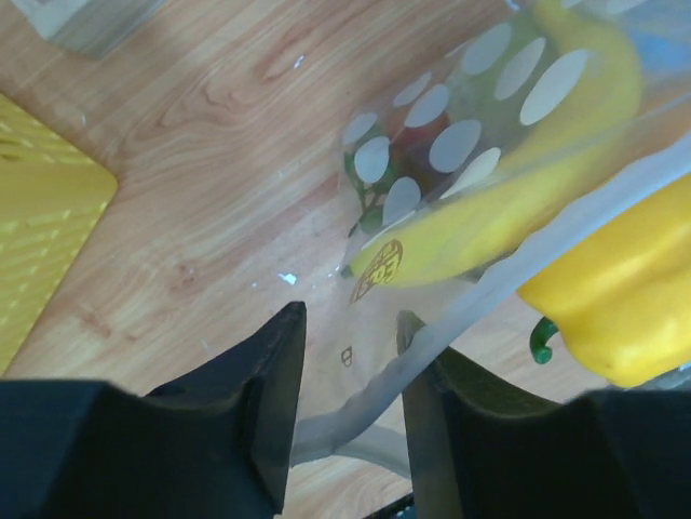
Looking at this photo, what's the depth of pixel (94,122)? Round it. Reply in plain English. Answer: From the viewpoint of this photo, pixel (94,122) is 31 cm away.
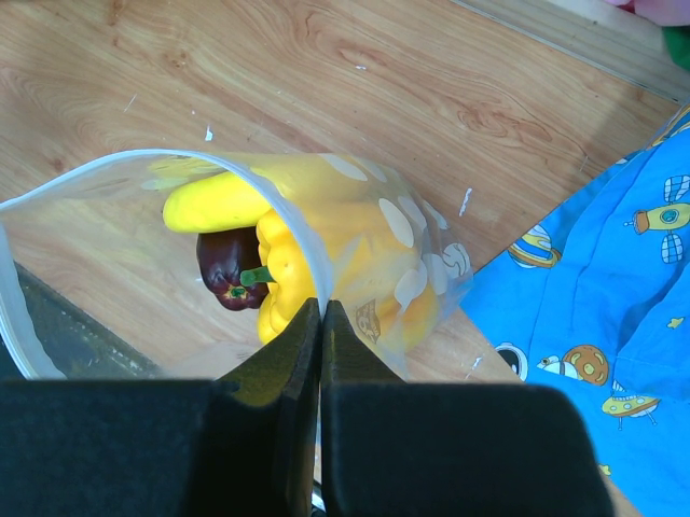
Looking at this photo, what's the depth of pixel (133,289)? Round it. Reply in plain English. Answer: From the viewpoint of this photo, pixel (133,289) is 43 cm away.
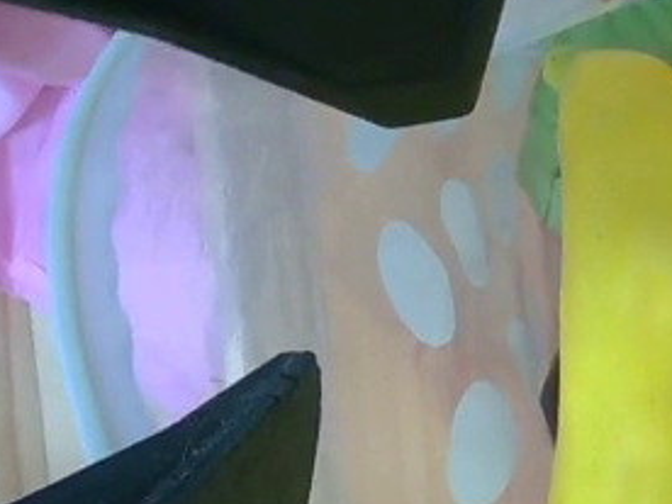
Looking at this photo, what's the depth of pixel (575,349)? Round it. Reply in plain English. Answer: From the viewpoint of this photo, pixel (575,349) is 19 cm away.
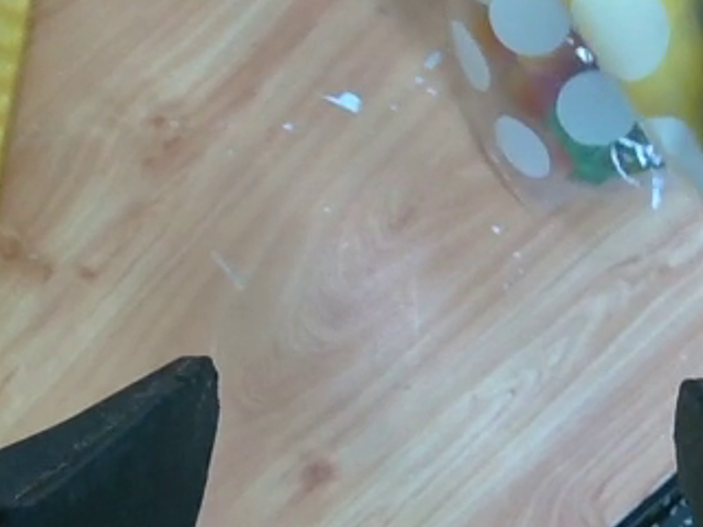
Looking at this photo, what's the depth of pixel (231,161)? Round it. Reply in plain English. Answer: From the viewpoint of this photo, pixel (231,161) is 39 cm away.
